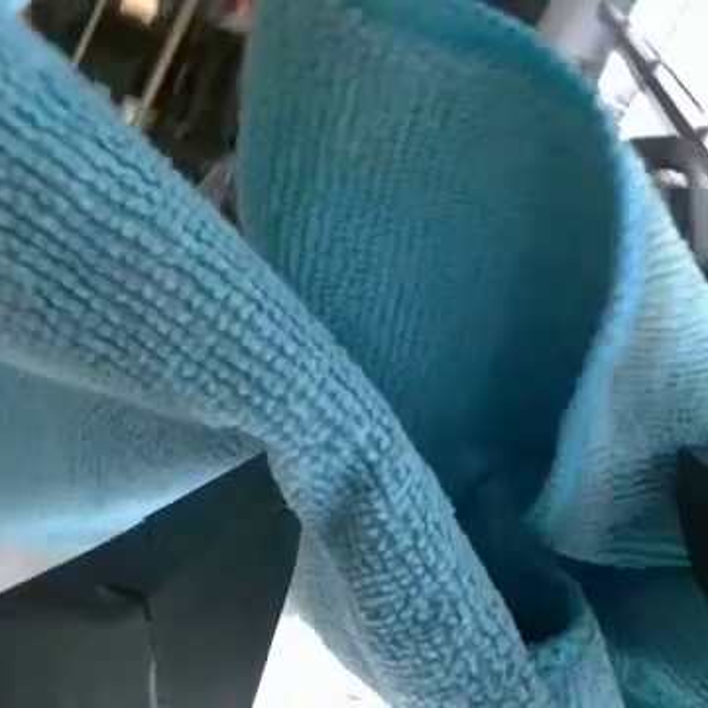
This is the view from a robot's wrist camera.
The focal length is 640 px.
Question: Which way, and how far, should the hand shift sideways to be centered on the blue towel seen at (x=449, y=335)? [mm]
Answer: Left: 7 millimeters

